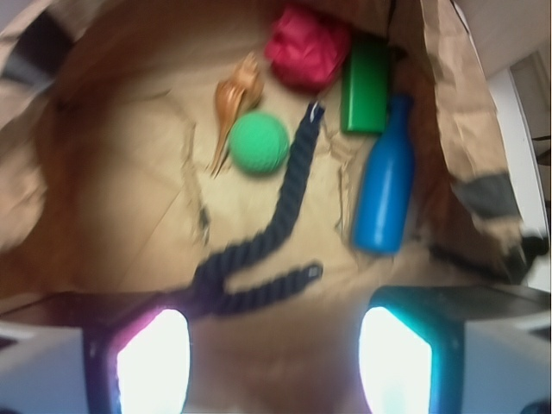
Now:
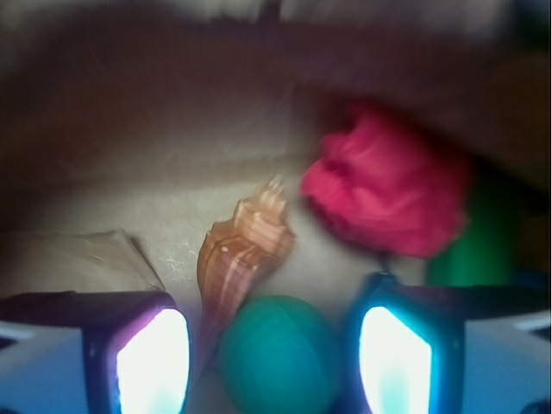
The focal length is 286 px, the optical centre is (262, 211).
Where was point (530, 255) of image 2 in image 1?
[399, 83]
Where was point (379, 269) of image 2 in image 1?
[313, 100]
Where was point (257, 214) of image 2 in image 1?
[241, 69]
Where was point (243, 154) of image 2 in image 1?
[233, 45]
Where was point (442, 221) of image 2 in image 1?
[330, 56]
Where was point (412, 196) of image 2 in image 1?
[313, 45]
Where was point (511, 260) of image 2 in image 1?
[385, 85]
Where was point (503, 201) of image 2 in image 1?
[378, 53]
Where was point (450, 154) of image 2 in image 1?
[331, 23]
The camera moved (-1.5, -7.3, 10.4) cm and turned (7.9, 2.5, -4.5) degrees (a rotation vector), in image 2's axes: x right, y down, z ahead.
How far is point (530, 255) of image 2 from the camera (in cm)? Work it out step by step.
Same point in image 1: (399, 83)
Lens distortion: too large to triangulate
Depth by eye ≈ 10.6 cm
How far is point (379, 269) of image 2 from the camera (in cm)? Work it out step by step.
Same point in image 1: (313, 100)
Lens distortion: small
Without the rotation = (313, 100) rotated by (-7.9, -2.5, 4.5) degrees = (305, 147)
Parallax in y = 147 − 269 = -122 px
Pixels from centre = 147 − 211 = -64 px
Depth = (focal length × move down − pixels from centre × move ahead) ÷ parallax = (286 × (-7.3) − (-64) × 10.4) ÷ (-122) = (-2087.8 − (-665.6)) ÷ (-122) = -1422.2 ÷ (-122) = 11.7 cm
